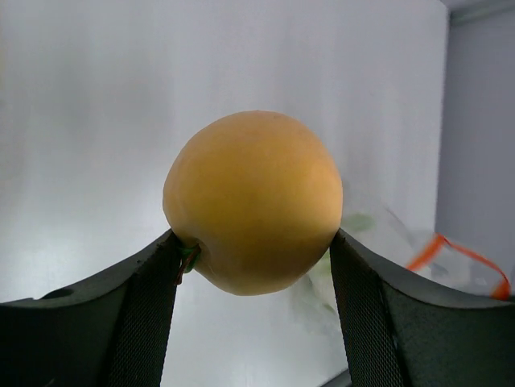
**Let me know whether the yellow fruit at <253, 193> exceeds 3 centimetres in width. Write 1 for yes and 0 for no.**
1

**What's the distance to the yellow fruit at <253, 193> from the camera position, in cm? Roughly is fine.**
about 11 centimetres

